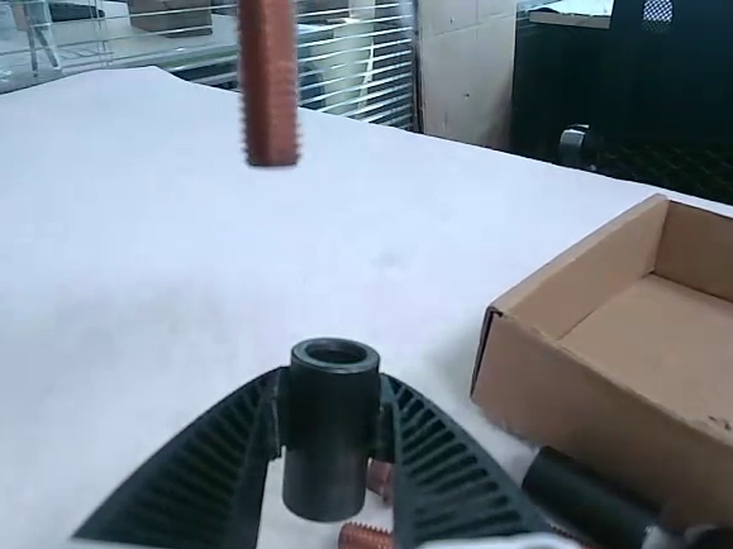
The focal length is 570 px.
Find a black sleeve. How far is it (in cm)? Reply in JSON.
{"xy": [332, 424], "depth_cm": 12.5}
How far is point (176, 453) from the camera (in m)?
0.101
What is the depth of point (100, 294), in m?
0.297
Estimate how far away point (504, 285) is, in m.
0.303
